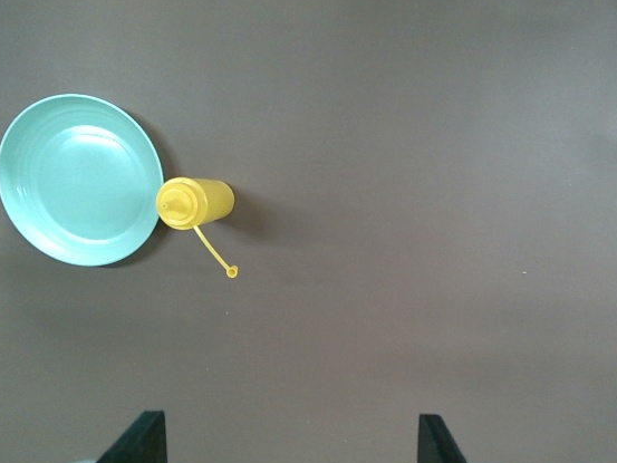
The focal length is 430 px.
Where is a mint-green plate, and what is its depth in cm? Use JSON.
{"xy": [79, 172], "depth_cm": 52.1}
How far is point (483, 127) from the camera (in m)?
0.509
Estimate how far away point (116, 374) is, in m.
0.578
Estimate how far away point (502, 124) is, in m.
0.507
